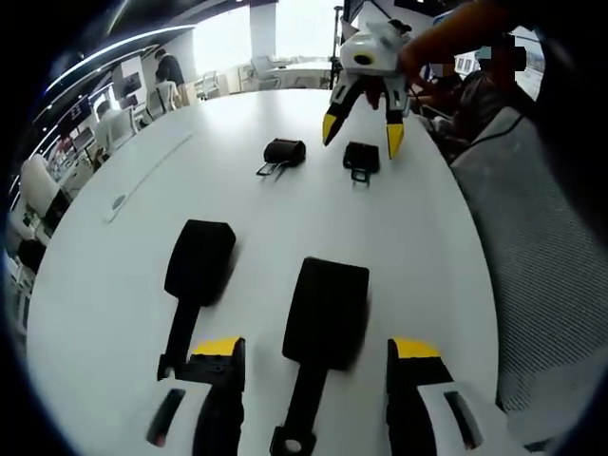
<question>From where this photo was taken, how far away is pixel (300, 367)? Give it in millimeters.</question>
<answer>125mm</answer>
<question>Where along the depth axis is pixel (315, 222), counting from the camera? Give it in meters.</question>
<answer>0.207m</answer>
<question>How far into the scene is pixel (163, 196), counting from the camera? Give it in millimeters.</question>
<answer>243mm</answer>
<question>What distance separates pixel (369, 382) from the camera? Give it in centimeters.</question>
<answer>12.0cm</answer>
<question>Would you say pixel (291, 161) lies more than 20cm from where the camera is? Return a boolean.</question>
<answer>true</answer>
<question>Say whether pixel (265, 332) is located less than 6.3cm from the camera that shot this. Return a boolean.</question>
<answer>false</answer>
